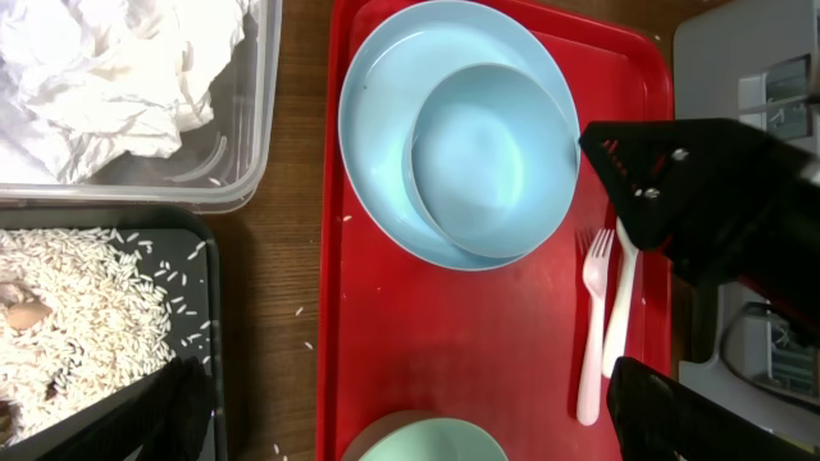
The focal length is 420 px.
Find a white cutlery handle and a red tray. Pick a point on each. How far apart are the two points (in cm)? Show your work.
White cutlery handle: at (619, 319), depth ≈ 34.0 cm
Red tray: at (454, 343), depth ≈ 29.8 cm
Difference across the image ≈ 14.1 cm
Depth difference = 34.0 - 29.8 = 4.2 cm
Distance = √(difference across the image² + depth difference²) = √(14.1² + 4.2²) = 14.7 cm
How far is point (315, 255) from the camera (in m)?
0.27
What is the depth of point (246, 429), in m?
0.25
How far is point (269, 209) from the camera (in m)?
0.26
